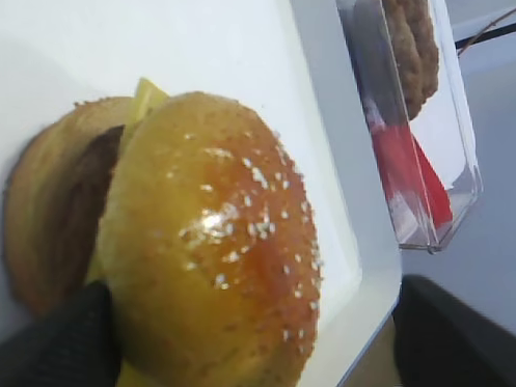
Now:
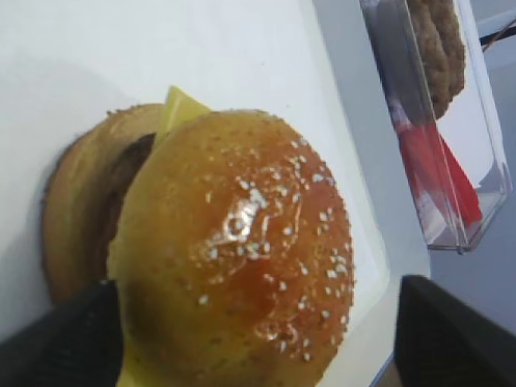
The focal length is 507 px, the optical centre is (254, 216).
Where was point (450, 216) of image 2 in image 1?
[421, 216]
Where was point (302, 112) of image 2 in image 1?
[277, 109]
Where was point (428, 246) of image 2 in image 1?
[400, 245]
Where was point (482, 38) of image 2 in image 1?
[457, 42]
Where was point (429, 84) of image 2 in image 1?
[403, 85]
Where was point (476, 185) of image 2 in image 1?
[447, 186]
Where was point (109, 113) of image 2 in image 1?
[76, 104]
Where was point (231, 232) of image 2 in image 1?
moved
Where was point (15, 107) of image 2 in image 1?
out of view
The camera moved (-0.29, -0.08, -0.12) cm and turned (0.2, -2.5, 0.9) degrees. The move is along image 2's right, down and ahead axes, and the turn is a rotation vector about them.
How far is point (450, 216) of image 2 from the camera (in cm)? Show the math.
In image 1: (421, 216)
Lens distortion: small
Without the rotation = (421, 216) rotated by (-0.2, 2.5, -0.9) degrees = (446, 215)
Shift in x = 446 - 450 = -4 px, too small to triangulate
Estimated depth ≈ 32.1 cm
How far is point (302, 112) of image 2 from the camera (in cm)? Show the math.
In image 1: (277, 109)
Lens distortion: small
Without the rotation = (277, 109) rotated by (-0.2, 2.5, -0.9) degrees = (298, 110)
Shift in x = 298 - 302 = -4 px, too small to triangulate
Estimated depth ≈ 28.2 cm
